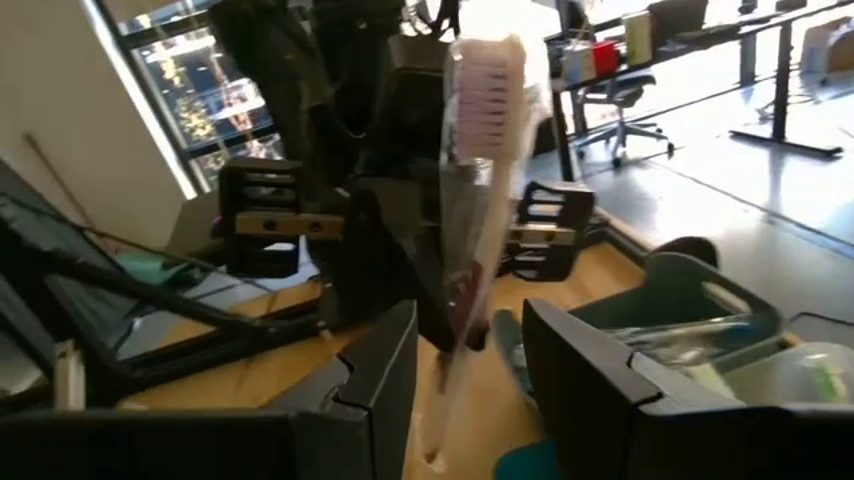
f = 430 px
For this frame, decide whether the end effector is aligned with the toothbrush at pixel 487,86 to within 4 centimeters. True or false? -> False
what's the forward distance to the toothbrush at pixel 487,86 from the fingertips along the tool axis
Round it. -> 0.02 meters
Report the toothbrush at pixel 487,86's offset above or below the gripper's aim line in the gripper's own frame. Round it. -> 0.05 meters up
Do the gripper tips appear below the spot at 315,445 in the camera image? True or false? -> False
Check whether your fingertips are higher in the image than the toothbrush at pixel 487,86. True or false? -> False
